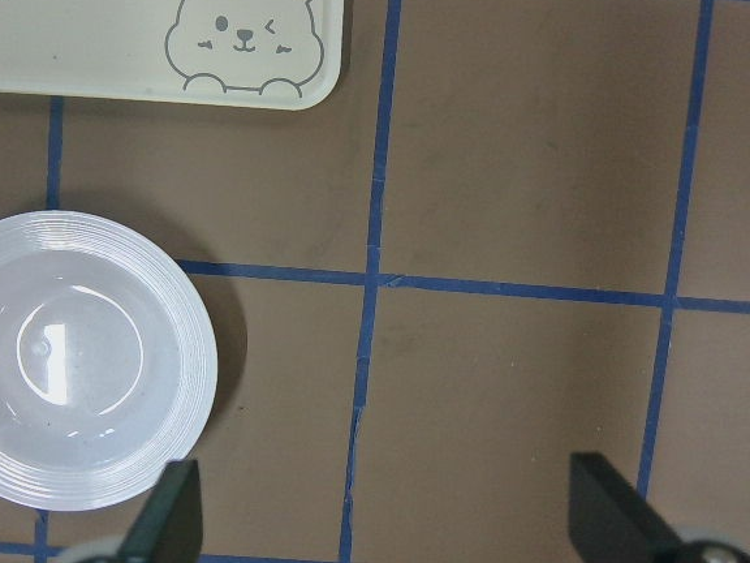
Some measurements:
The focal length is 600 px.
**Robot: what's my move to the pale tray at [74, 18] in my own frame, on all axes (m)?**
left: 0.205, up: 0.202, forward: 0.300

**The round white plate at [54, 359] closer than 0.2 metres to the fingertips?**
no

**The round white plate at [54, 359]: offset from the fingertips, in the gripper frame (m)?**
left: 0.231, down: 0.053, forward: 0.302

